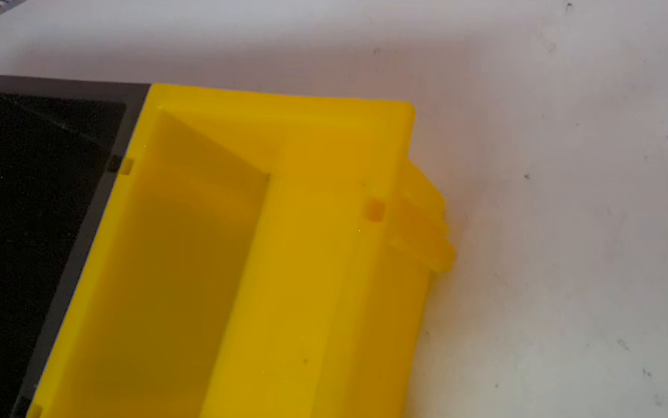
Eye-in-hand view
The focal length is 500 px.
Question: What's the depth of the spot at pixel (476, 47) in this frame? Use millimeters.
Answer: 246 millimetres, roughly.

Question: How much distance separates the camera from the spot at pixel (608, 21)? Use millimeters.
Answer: Somewhere near 216 millimetres.

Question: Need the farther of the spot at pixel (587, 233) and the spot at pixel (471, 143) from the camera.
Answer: I think the spot at pixel (471, 143).

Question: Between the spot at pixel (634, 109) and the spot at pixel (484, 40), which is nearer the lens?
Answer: Pretty sure it's the spot at pixel (634, 109).

